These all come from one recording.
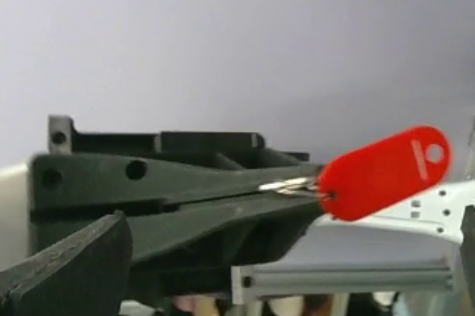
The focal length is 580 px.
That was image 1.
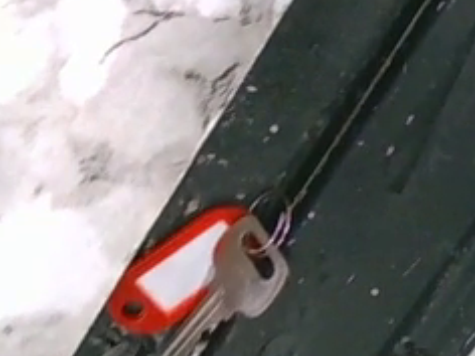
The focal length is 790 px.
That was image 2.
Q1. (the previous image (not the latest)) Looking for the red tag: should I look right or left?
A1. right

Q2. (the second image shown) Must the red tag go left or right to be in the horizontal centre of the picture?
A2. right

